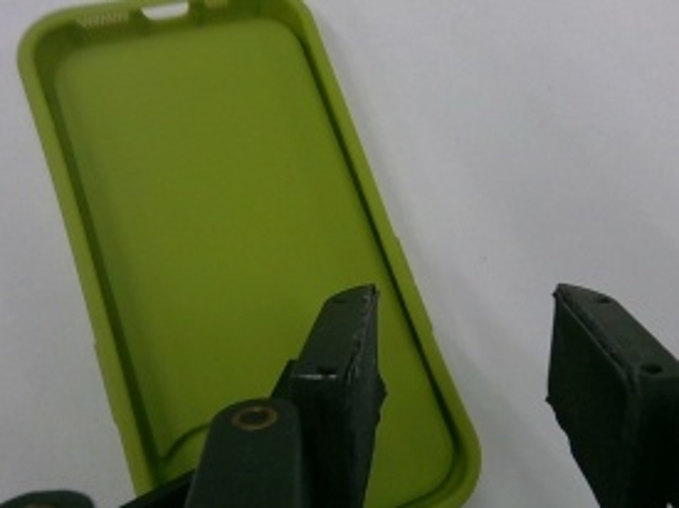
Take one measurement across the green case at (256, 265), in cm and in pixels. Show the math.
Real span ≈ 7.6 cm
Opposite edges: (95, 329), (384, 216)
Span in the image = √((384 − 95)² + (329 − 216)²) = 310 px
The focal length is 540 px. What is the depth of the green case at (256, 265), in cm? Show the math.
Depth = focal length × real span ÷ span in the image = 540 × 7.6 ÷ 310 = 13.2 cm
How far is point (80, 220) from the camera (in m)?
0.129
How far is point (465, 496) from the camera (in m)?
0.132
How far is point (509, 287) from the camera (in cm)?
15.9
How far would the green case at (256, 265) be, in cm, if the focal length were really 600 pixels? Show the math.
Depth = focal length × real span ÷ span in the image = 600 × 7.6 ÷ 310 = 14.7 cm
